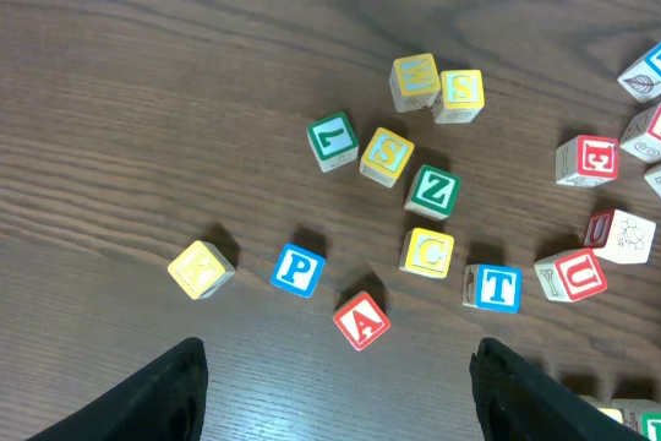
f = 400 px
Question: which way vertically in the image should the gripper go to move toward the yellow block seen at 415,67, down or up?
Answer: Up.

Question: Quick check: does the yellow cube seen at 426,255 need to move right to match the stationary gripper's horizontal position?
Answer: No.

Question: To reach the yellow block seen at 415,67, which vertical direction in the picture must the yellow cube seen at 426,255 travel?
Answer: Up.

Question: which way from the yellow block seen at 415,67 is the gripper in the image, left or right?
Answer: Left.

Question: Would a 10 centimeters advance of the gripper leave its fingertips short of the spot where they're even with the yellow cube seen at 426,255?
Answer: Yes.

